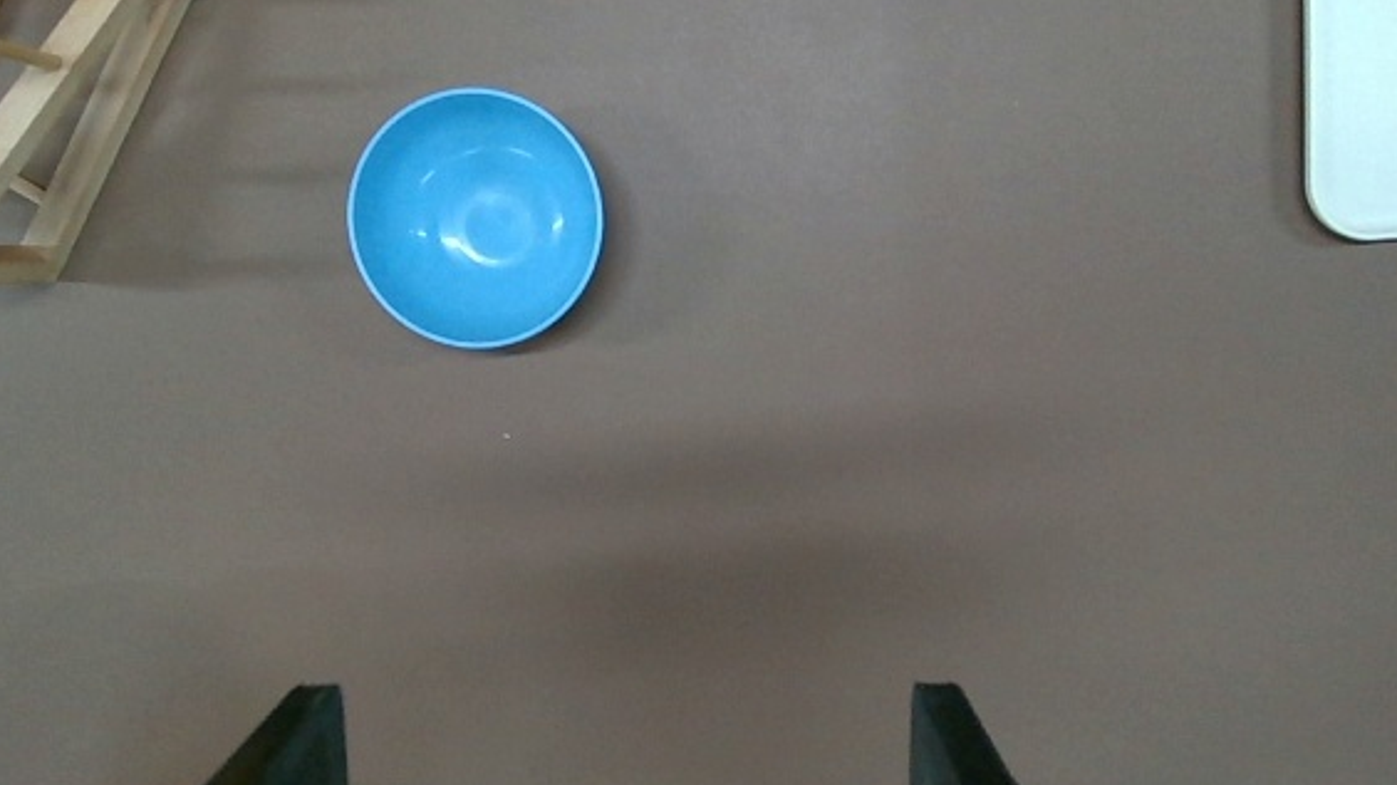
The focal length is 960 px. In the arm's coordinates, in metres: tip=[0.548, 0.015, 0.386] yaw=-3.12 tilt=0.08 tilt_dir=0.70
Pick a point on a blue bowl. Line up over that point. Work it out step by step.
Blue bowl: pixel (476, 216)
Where the gripper would land: (714, 357)
Error right in the image ~ -0.133 m
Error up in the image ~ 0.084 m
Image right, in the arm's axes = (cos(yaw), sin(yaw)) = (cos(-3.12), sin(-3.12)) = (-1.000, -0.022)
Image up, in the arm's axes = (-sin(yaw), cos(yaw)) = (0.022, -1.000)
Move = error right * image right + error up * image up = -0.133 * (-1.000, -0.022) + 0.084 * (0.022, -1.000) = (0.135, -0.081) m
Goal = tip + move = (0.548, 0.015) + (0.135, -0.081) = (0.683, -0.066) m
Distance to move = sqrt(0.135**2 + (-0.081)**2) = 0.157 m
Lined up already (within 0.02 m)? 0.157 >= 0.02, so no
